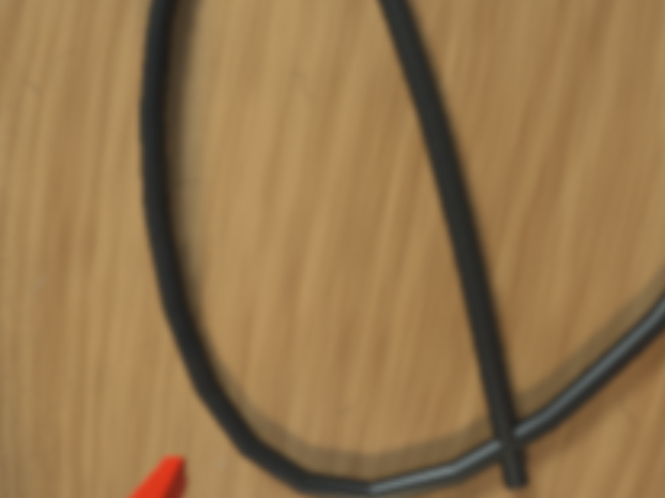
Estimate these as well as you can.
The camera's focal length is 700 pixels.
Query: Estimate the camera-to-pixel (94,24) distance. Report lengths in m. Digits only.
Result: 0.122
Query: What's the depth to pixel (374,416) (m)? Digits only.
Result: 0.127
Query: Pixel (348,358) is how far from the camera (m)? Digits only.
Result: 0.126
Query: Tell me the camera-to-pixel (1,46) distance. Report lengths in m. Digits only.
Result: 0.124
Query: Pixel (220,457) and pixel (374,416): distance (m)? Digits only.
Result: 0.032
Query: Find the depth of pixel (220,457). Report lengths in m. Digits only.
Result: 0.132
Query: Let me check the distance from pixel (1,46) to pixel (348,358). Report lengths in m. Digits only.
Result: 0.091
